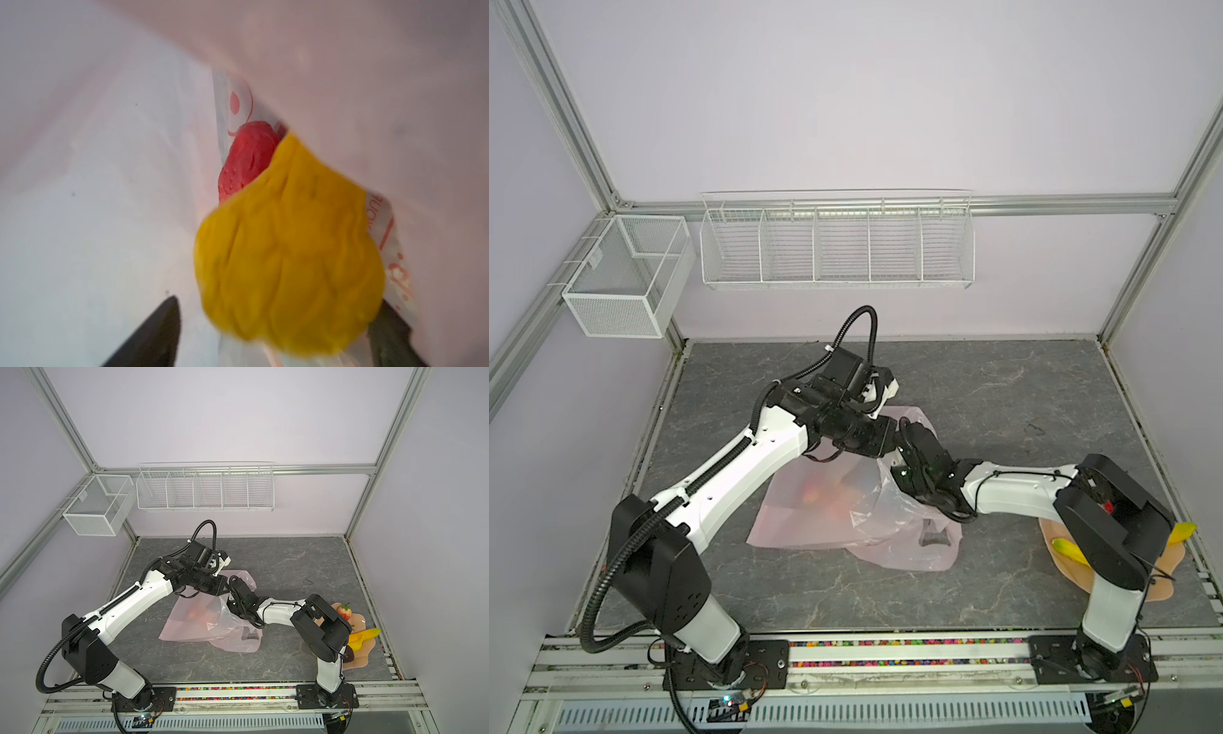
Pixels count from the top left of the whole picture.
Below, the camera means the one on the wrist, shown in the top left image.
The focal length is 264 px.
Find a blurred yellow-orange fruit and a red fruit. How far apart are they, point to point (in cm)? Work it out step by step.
Blurred yellow-orange fruit: pixel (288, 253), depth ≈ 7.8 cm
Red fruit: pixel (250, 159), depth ≈ 16.1 cm
Offset in the image plane ≈ 3.3 cm
Depth offset = 16.1 - 7.8 = 8.3 cm
Distance = sqrt(offset in the image plane^2 + depth offset^2) = sqrt(3.3^2 + 8.3^2) = 8.9 cm
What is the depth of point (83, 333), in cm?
34.1
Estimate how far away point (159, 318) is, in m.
0.09
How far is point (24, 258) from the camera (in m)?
0.36
